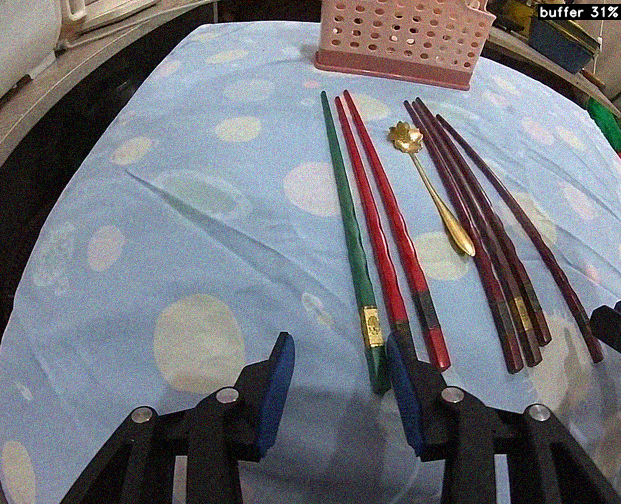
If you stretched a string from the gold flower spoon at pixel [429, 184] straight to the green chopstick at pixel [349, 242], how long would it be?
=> Roughly 77 millimeters.
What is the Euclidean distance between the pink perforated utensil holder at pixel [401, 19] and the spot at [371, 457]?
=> Roughly 343 millimeters.
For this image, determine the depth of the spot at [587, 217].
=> Roughly 181 millimeters.
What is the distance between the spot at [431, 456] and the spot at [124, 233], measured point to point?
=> Roughly 184 millimeters.
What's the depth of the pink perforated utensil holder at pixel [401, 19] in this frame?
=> Roughly 217 millimeters.
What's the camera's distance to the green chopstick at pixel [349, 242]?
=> Roughly 155 millimeters.
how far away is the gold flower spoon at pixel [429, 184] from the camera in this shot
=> Roughly 185 millimeters.
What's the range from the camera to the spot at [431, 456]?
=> Roughly 59 millimeters.
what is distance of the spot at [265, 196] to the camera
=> Roughly 171 millimeters.
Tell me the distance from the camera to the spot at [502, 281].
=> Roughly 146 millimeters.
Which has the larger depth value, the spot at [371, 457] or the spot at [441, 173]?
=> The spot at [441, 173].
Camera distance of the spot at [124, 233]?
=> Roughly 155 millimeters.
